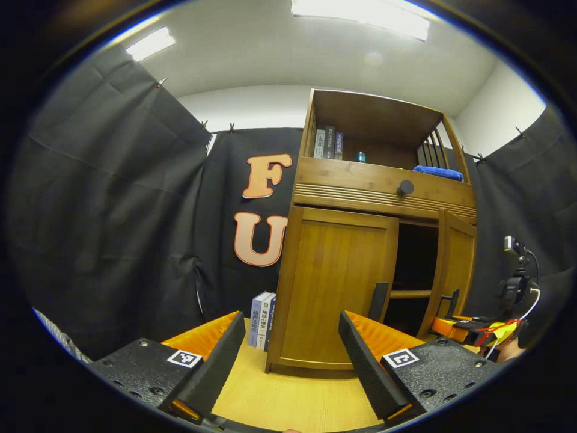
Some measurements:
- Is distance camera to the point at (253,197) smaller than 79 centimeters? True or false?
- False.
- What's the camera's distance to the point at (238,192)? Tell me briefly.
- About 115.8 centimeters.
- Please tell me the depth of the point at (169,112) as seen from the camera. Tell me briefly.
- Depth: 57.7 centimeters.
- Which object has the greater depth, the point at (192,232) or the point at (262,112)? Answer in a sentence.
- The point at (262,112), it's more distant.
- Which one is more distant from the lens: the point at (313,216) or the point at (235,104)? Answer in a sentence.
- The more distant is the point at (235,104).
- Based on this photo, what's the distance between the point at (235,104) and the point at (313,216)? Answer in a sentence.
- It's about 202.6 centimeters.
